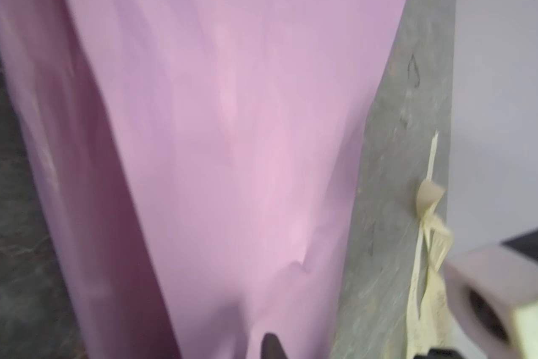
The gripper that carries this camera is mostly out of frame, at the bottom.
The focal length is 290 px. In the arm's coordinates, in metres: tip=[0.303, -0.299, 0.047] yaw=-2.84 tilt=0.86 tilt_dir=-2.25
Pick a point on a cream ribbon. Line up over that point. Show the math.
Cream ribbon: at (426, 320)
Spot straight below the gripper: (172, 321)
Offset right in the picture ~ 0.400 m
Offset up in the picture ~ -0.127 m
Picture right, in the arm's axes = (cos(yaw), sin(yaw)) = (cos(-2.84), sin(-2.84)) = (-0.955, -0.297)
Picture up, in the arm's axes = (-sin(yaw), cos(yaw)) = (0.297, -0.955)
Move = offset right * picture right + offset up * picture up = 0.400 * (-0.955, -0.297) + (-0.127) * (0.297, -0.955) = (-0.420, 0.002) m
Target = tip + move = (0.303, -0.299) + (-0.420, 0.002) = (-0.117, -0.297) m
Length of the move = sqrt((-0.420)**2 + 0.002**2) = 0.420 m
Lined up already (within 0.02 m)? 0.420 >= 0.02, so no
